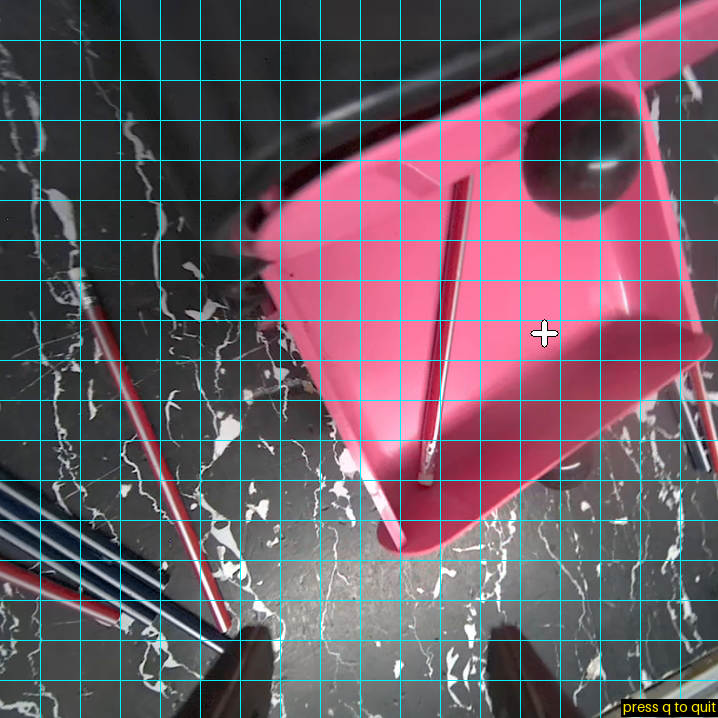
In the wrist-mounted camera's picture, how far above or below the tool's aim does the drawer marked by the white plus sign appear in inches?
0.5 inches up
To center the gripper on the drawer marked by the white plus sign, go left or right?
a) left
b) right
b)
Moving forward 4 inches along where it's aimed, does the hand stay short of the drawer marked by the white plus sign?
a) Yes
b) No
a)
